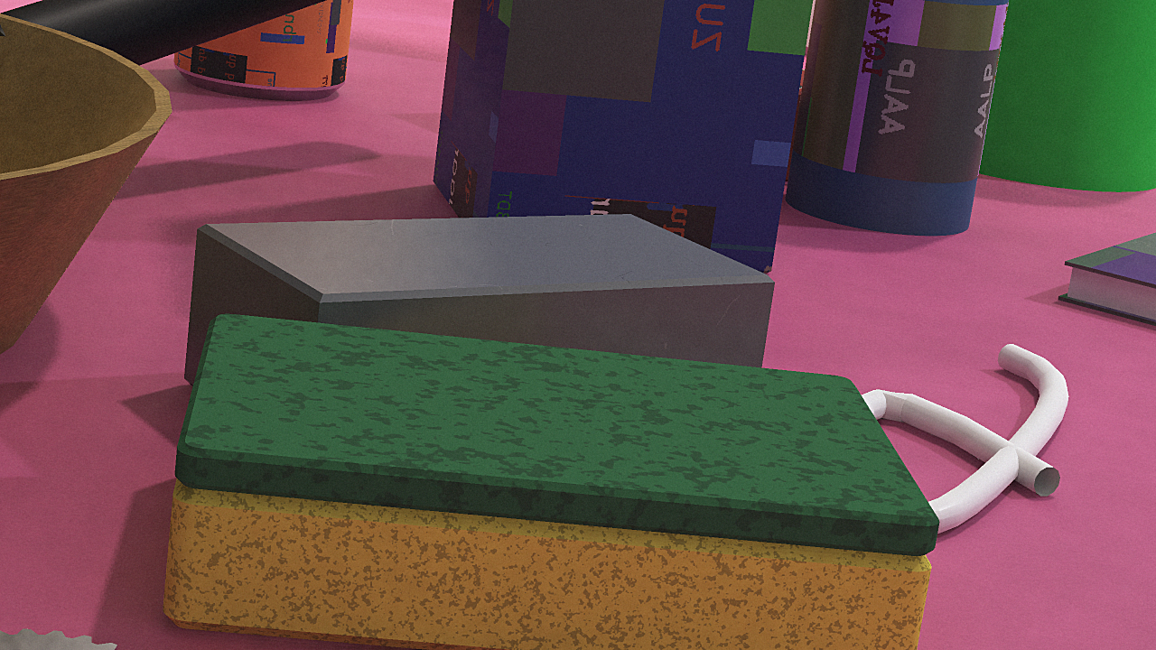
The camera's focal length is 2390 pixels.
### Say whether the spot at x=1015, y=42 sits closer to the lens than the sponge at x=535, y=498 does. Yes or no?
No

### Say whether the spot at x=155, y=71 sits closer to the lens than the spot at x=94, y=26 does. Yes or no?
No

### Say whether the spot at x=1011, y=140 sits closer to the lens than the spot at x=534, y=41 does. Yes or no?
No

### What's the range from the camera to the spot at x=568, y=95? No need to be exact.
57 cm

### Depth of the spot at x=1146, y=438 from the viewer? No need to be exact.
49 cm

